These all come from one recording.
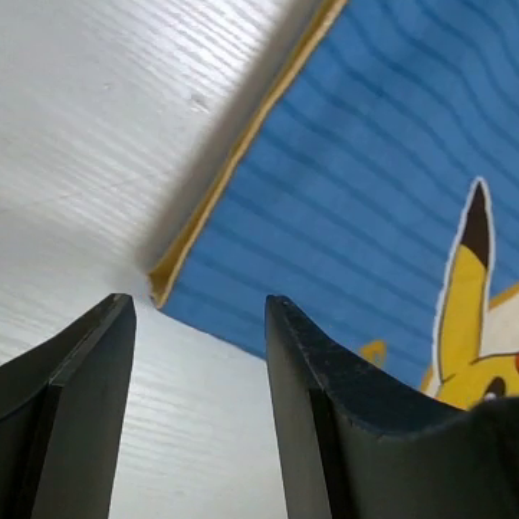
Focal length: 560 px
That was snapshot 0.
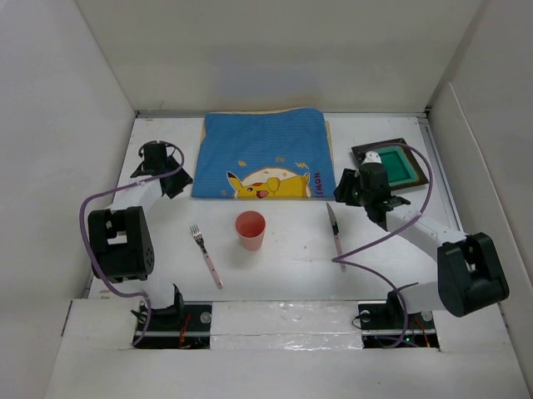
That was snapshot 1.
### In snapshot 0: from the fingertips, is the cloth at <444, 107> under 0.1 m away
nope

